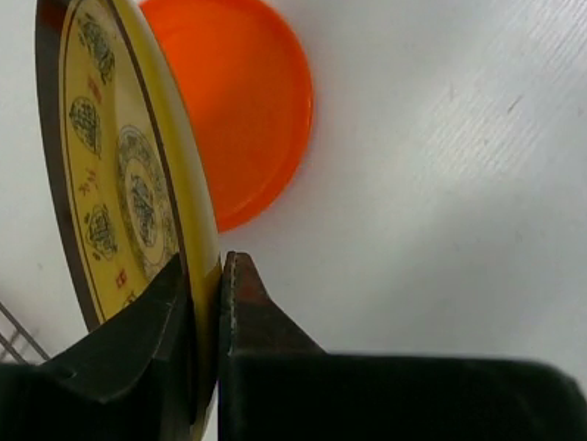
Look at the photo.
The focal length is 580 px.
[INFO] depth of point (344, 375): 0.035 metres
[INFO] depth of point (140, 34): 0.125 metres
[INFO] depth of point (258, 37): 0.321 metres
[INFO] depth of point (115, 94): 0.186 metres
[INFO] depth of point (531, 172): 0.299 metres
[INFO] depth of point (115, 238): 0.206 metres
